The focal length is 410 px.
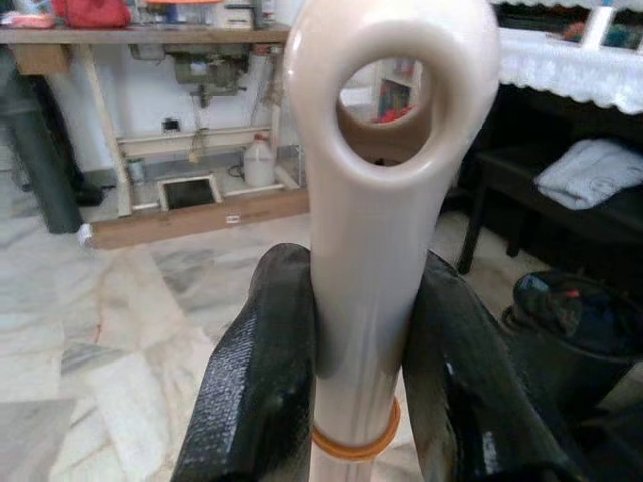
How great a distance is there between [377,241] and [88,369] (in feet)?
3.89

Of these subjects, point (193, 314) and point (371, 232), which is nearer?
point (371, 232)

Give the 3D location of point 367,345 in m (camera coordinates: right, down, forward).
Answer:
(0.008, 0.021, 0.078)

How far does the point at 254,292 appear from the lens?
84mm

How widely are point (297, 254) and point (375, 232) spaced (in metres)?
0.03

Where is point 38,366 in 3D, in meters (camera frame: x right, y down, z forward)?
(-0.728, 0.321, 1.028)

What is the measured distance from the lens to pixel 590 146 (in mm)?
1006

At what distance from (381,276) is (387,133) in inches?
0.96

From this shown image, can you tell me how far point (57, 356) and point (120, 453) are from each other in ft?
1.16

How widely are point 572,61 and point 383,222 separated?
1193 millimetres

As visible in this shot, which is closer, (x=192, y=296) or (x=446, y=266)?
(x=446, y=266)

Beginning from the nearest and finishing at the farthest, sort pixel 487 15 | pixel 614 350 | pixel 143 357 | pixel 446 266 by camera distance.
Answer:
pixel 487 15 → pixel 446 266 → pixel 614 350 → pixel 143 357

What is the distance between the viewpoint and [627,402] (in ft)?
3.32

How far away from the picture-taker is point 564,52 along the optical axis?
3.342 ft

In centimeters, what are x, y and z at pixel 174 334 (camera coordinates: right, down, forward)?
(-42.3, 26.7, 113.5)

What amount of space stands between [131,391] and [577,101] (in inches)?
51.52

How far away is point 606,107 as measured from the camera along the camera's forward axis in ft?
3.13

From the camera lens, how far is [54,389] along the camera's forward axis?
97.7 centimetres

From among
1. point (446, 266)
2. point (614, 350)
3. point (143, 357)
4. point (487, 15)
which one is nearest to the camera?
point (487, 15)

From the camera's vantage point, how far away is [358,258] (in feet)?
0.22

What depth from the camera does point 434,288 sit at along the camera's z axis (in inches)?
3.04

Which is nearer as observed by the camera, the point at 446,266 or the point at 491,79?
the point at 491,79

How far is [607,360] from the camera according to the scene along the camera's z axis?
814mm
